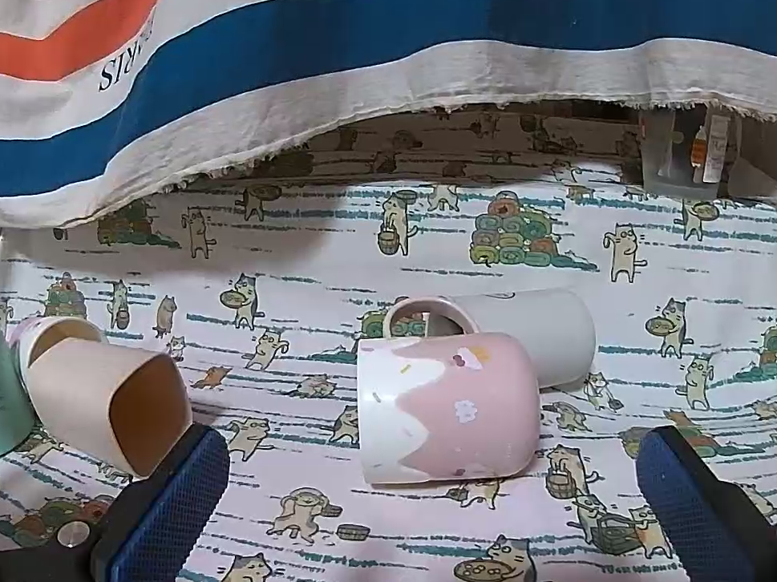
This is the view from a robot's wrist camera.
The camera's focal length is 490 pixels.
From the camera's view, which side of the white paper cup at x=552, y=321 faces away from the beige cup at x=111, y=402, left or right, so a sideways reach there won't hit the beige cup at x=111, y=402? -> right
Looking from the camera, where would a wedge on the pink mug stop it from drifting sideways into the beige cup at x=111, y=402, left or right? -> left
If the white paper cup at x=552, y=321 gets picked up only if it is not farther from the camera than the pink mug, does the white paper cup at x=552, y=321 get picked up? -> no
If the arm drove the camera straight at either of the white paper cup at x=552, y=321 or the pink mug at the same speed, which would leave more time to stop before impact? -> the white paper cup
